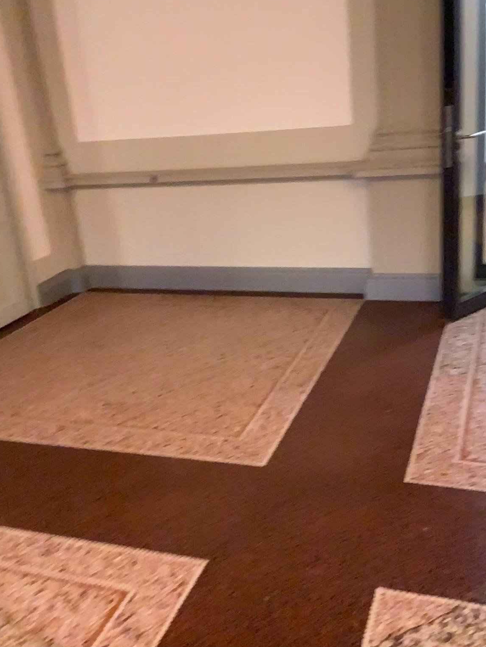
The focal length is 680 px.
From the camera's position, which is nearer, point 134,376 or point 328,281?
point 134,376

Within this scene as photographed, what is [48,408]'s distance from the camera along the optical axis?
136 inches

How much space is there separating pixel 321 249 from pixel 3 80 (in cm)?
246

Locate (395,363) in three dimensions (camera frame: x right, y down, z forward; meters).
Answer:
(0.79, 0.21, 3.50)

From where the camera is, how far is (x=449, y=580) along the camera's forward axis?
2031mm

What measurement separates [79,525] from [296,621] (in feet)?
3.02

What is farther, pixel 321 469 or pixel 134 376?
pixel 134 376

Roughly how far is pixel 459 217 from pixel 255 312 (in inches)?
55.4

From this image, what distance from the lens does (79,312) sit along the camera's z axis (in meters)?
4.79

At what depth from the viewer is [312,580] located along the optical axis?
6.91 ft

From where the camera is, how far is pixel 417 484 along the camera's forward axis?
250 cm

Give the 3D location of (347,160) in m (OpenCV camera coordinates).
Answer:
(0.67, -1.04, 4.28)

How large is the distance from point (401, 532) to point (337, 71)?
2.92 meters

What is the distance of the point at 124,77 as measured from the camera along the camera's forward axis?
4.64m

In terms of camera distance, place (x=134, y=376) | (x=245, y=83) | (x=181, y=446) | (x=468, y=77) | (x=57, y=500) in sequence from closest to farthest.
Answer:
(x=57, y=500) < (x=181, y=446) < (x=134, y=376) < (x=468, y=77) < (x=245, y=83)

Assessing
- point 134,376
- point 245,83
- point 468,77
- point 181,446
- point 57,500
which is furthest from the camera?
point 245,83

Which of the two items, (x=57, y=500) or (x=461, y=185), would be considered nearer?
(x=57, y=500)

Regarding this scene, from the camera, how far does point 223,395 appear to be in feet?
11.1

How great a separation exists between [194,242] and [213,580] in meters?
3.09

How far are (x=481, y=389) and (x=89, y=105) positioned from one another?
3316 millimetres

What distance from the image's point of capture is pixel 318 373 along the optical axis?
3.50m

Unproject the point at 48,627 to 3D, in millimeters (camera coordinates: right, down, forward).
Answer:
(-575, 899, 2046)

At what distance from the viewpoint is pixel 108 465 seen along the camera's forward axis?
2.87 m
